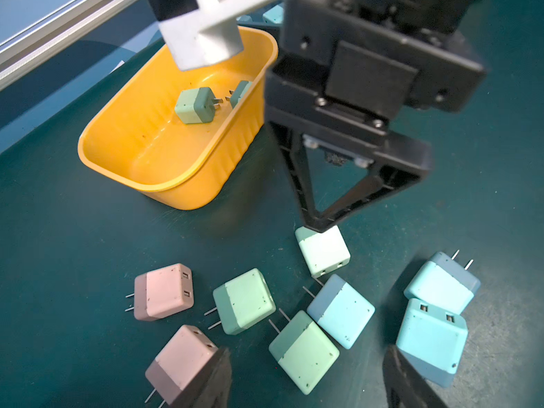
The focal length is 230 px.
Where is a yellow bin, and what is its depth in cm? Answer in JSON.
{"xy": [175, 160], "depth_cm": 29.8}
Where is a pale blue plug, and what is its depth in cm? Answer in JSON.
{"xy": [431, 340], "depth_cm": 16.5}
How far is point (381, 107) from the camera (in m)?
0.074
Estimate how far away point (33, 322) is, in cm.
23.9
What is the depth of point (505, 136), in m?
0.263
